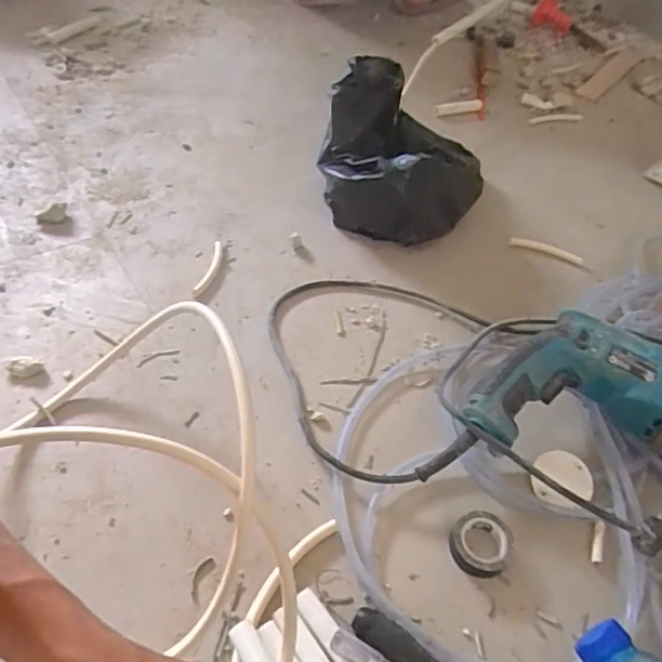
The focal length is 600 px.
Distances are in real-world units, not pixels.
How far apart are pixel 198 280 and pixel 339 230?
21.9cm

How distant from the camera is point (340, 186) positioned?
0.84 meters

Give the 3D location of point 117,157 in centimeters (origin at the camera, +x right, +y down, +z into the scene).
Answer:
(-33.1, -26.9, 93.4)

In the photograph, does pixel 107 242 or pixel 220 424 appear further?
pixel 107 242

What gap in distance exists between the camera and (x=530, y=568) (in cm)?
56.1

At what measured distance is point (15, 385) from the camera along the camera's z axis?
2.093 ft

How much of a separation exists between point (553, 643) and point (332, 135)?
667 millimetres

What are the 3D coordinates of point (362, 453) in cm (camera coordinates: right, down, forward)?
(3.3, 12.7, 62.2)

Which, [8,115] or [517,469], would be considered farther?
[8,115]

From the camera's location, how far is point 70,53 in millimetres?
1105

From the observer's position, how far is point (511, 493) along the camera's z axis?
1.984 ft

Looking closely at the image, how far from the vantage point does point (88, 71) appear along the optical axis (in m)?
1.09

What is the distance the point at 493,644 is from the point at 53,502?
41.3 cm

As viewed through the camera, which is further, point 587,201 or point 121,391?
point 587,201

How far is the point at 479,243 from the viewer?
86.7 cm

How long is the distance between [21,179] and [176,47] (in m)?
0.48

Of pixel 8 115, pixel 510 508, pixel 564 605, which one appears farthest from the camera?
pixel 8 115

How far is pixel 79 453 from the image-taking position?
0.59 metres

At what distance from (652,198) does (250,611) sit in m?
0.91

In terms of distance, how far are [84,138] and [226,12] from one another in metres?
0.54

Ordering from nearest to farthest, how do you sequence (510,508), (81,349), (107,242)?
(510,508) < (81,349) < (107,242)

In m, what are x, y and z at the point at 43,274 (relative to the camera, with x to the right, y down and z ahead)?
(-0.357, -0.071, 0.749)

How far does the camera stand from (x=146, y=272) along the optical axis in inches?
30.27
